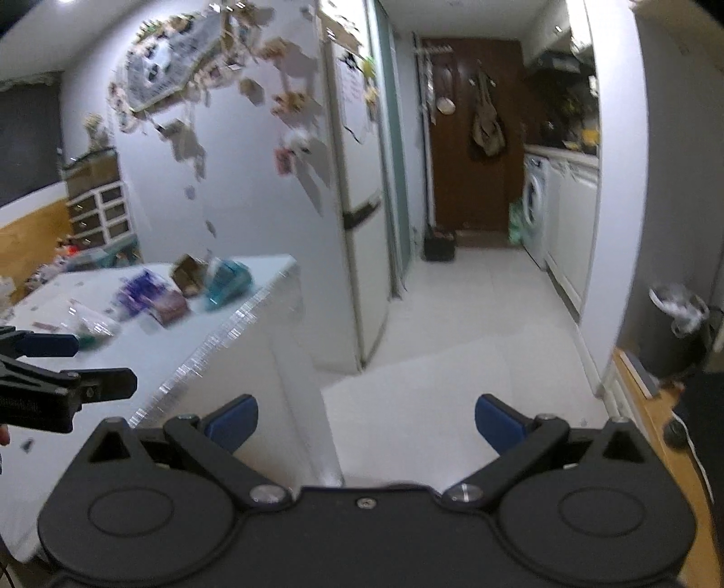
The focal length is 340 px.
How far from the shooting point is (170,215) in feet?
4.269

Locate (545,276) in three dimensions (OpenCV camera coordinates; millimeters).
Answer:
(1248, -267, 2175)

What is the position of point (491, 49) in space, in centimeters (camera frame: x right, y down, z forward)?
(107.5, -235.1, 215.5)

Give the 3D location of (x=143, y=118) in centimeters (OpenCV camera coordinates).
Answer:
(-103.3, -88.7, 107.6)

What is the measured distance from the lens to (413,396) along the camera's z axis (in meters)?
1.319

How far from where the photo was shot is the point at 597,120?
1.734m

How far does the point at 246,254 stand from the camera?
1.309m

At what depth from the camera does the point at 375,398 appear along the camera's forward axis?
1.331 metres

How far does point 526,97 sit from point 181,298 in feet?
10.283

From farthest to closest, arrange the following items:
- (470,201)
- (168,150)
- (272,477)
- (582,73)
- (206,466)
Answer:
(470,201) → (582,73) → (168,150) → (272,477) → (206,466)

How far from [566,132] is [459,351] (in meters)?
2.158

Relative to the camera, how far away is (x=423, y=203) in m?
2.778

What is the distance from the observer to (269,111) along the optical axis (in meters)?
0.993

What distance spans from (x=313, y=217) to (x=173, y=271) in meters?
0.680

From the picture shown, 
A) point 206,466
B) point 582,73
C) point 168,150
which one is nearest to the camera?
point 206,466

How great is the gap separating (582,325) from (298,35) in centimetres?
172.3

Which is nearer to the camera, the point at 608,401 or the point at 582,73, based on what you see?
the point at 608,401

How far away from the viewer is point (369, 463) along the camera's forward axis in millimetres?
1056

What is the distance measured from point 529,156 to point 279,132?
2109 mm

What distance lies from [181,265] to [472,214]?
2843mm

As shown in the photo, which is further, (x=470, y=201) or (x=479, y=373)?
(x=470, y=201)

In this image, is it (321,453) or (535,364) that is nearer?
(321,453)

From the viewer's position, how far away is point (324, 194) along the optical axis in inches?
44.01
